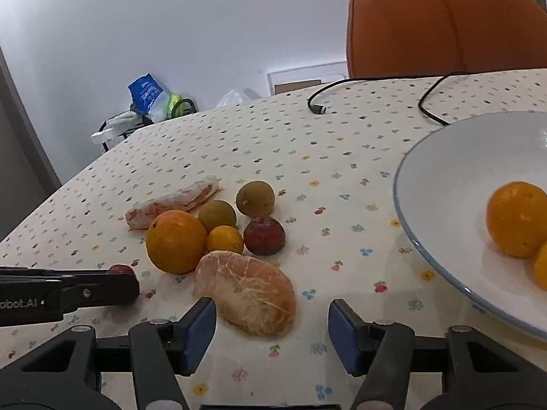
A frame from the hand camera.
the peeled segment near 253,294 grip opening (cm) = 3.6
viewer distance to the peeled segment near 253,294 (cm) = 17.8
